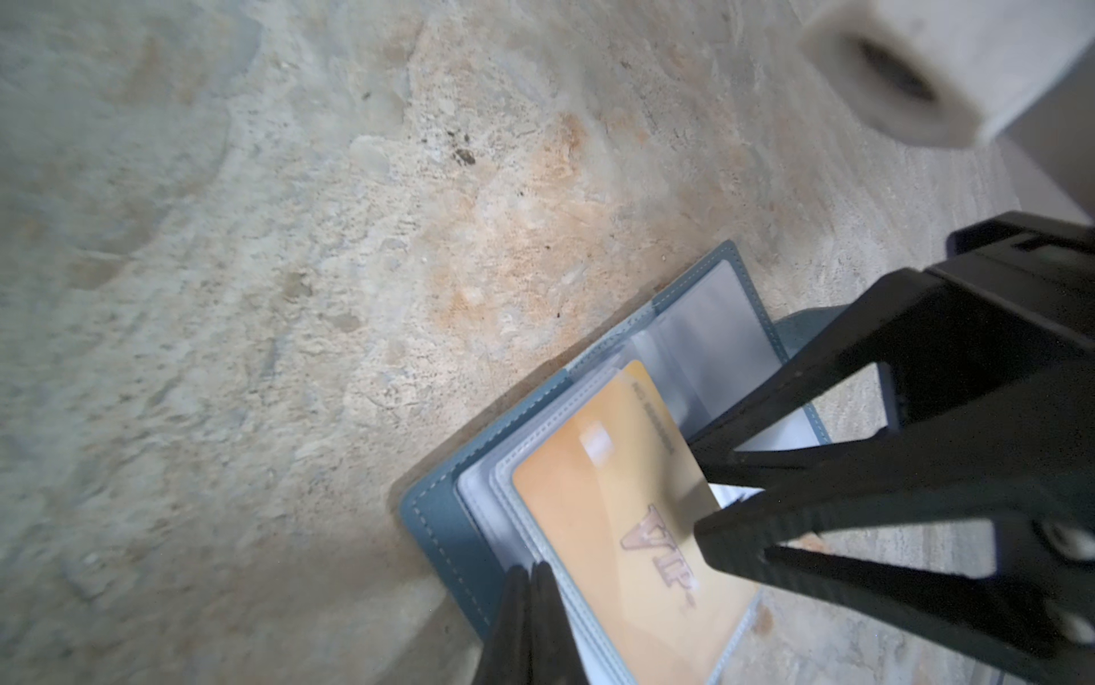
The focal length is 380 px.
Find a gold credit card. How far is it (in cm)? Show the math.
Location: (613, 491)
Edges: (573, 416), (720, 656)
Size in pixels = sqrt((720 - 573)^2 + (656 - 416)^2) = 281 px
Physical size: about 8.5 cm
Distance from the camera = focal length * physical size / size in pixels = 380 * 8.5 / 281 = 11.5 cm
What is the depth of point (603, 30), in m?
0.153
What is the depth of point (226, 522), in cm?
8.0
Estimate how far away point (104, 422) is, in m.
0.074
